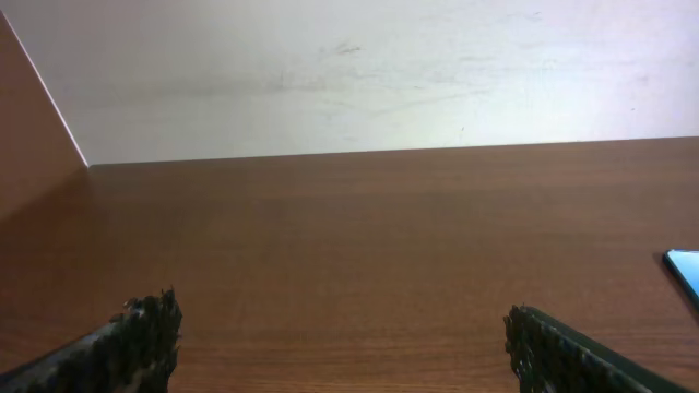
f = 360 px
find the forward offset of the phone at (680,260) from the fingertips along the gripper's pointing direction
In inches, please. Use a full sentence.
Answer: The phone at (680,260) lies ahead of the gripper tips, along the gripper axis, by 7.8 inches.
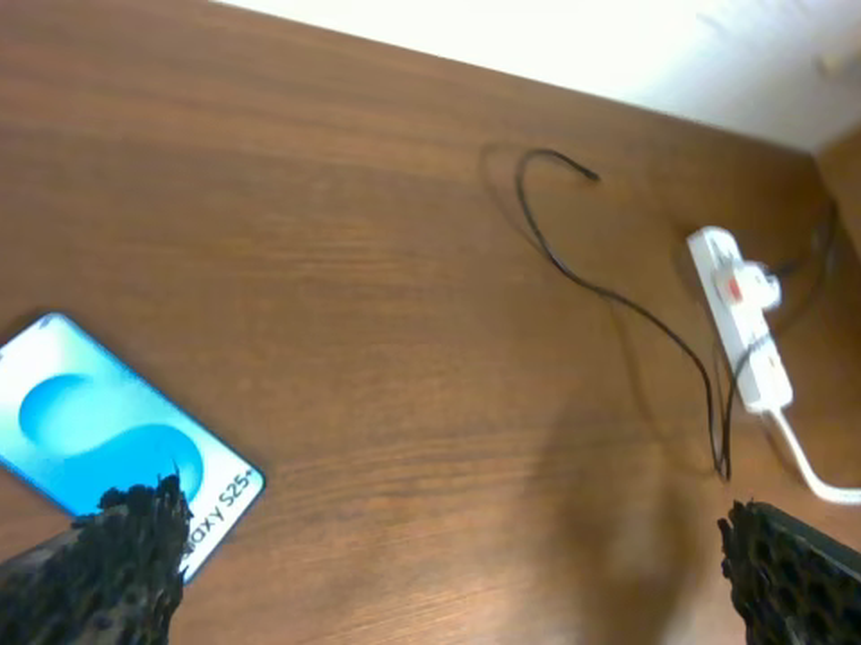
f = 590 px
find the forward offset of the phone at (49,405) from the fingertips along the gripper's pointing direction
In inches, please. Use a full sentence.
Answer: The phone at (49,405) lies ahead of the gripper tips, along the gripper axis, by 7.4 inches.
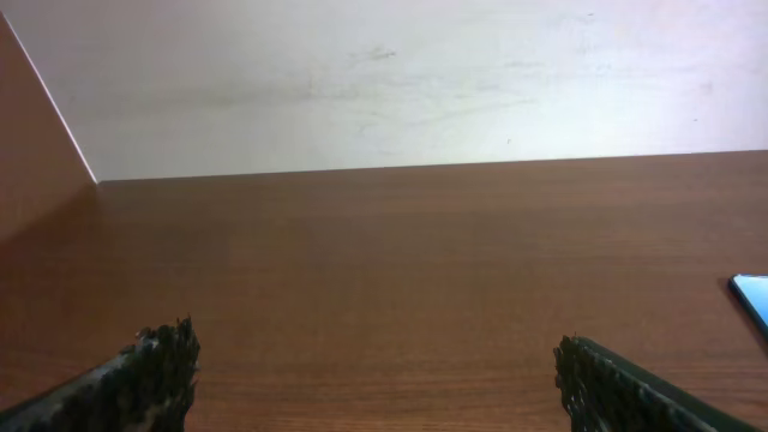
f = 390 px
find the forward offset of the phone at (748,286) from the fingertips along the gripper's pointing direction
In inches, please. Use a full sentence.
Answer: The phone at (748,286) lies ahead of the gripper tips, along the gripper axis, by 7.8 inches.
